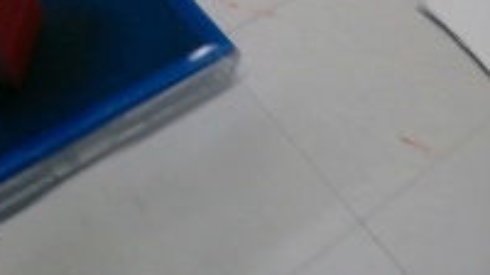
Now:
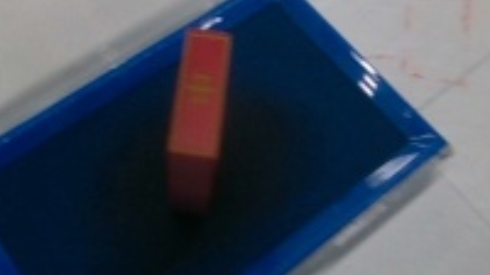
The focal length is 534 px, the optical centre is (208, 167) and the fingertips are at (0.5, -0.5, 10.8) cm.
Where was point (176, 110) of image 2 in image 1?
out of view
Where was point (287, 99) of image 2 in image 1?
[106, 8]
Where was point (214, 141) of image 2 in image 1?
out of view
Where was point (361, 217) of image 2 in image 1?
[153, 98]
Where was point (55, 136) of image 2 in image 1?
out of view
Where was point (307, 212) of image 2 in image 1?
[106, 90]
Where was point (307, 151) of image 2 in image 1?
[115, 46]
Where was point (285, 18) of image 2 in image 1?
out of view
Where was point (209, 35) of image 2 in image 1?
out of view
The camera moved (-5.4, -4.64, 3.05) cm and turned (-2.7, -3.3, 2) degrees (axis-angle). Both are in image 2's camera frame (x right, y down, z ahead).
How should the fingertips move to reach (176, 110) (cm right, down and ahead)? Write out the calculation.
In image 1: out of view, so can't triangulate
Estimated depth ≈ 11.9 cm
Right of the camera = (x − centre x) × depth ÷ focal length = (176 − 208) × 11.9 ÷ 534 = -0.7 cm
Down from the camera = (y − centre y) × depth ÷ focal length = (110 − 167) × 11.9 ÷ 534 = -1.3 cm
Offset = (right, down, depth) − fingertips = (-0.7, -1.3, 11.9) − (0.5, -0.5, 10.8) = (-1.2, -0.8, 1.1) cm
Between the fingers? maybe
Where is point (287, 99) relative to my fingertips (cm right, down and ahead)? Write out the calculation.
In image 1: (106, 8)
Lens distortion: small
Without the rotation = (106, 8) rotated by (2.7, 3.3, -2) degrees = (130, -15)
Parallax in x = 130 − 287 = -157 px
Pixels from centre = 130 − 208 = -78 px
Depth = (focal length × move right − pixels from centre × move ahead) ÷ parallax = (534 × (-5.4) − (-78) × 3.05) ÷ (-157) = (-2883.6 − (-237.9)) ÷ (-157) = -2645.7 ÷ (-157) = 16.9 cm
Right of the camera = (x − centre x) × depth ÷ focal length = (287 − 208) × 16.9 ÷ 534 = 2.5 cm
Down from the camera = (y − centre y) × depth ÷ focal length = (99 − 167) × 16.9 ÷ 534 = -2.2 cm
Offset = (right, down, depth) − fingertips = (2.5, -2.2, 16.9) − (0.5, -0.5, 10.8) = (2.0, -1.7, 6.1) cm
Between the fingers? no
